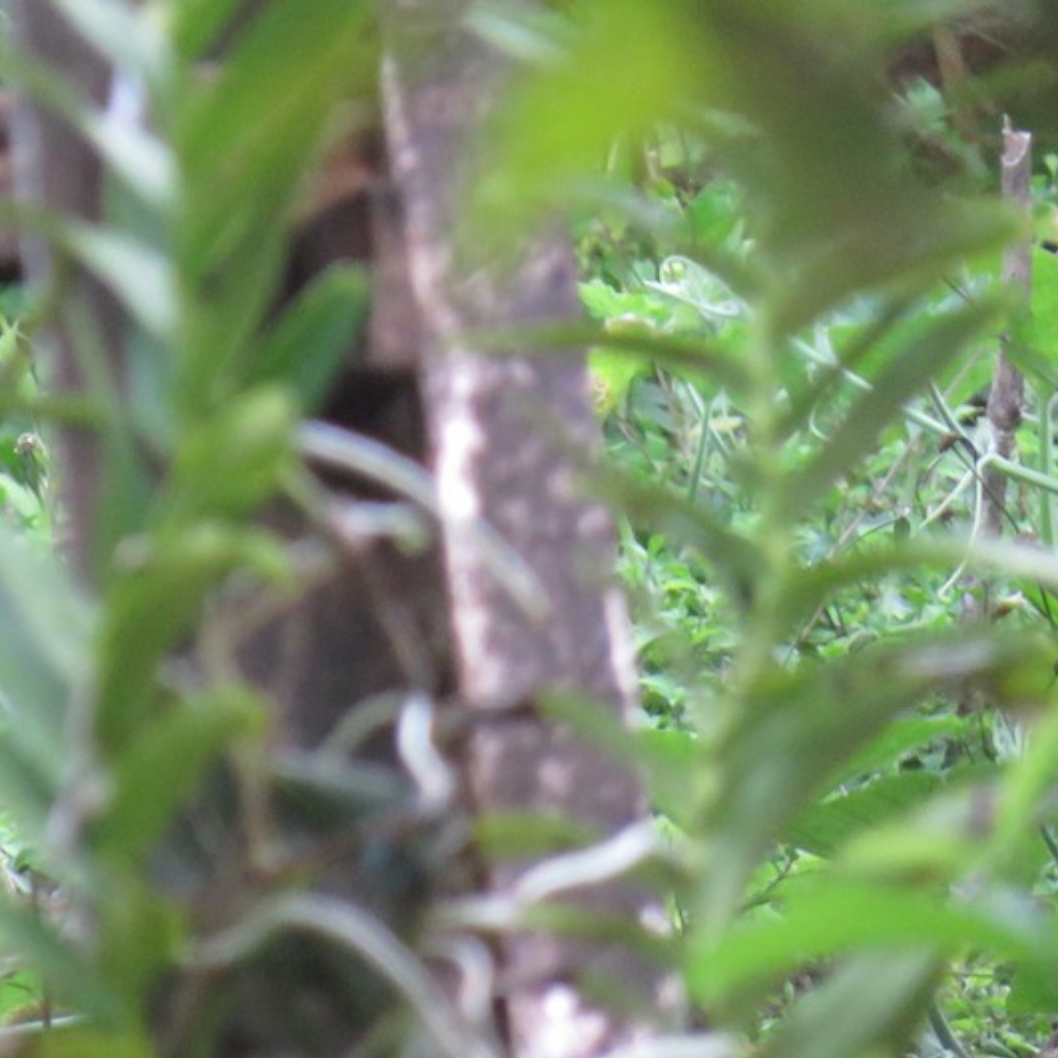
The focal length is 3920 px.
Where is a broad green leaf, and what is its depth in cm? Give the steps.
Position in the image: (845, 931)
Endpoints: (688, 957), (1025, 919)
Span in the image = sqrt((1025 - 688)^2 + (957 - 919)^2) = 339 px
Real span: about 12.5 cm
Depth = focal length * real span / span in the image = 3920 * 12.5 / 339 = 144.5 cm
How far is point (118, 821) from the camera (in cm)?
147.7
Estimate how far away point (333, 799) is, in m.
1.551
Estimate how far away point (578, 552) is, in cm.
173.2
